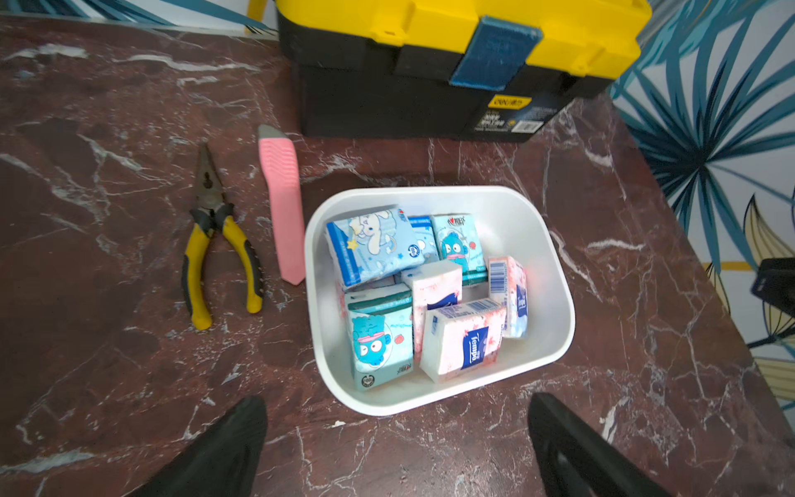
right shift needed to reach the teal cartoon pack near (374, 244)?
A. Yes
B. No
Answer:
B.
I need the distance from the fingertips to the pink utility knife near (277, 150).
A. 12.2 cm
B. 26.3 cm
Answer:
B.
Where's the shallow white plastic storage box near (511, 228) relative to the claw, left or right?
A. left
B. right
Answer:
B.
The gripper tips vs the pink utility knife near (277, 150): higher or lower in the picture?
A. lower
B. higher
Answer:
A.
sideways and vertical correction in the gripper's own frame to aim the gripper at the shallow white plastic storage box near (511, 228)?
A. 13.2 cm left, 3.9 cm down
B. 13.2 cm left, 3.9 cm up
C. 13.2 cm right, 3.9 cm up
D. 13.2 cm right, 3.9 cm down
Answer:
D.
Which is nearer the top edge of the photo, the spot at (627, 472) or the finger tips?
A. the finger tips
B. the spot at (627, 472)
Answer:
A.
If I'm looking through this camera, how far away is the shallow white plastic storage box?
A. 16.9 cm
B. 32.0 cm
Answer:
B.
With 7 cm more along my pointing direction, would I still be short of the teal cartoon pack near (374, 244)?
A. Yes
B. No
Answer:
A.
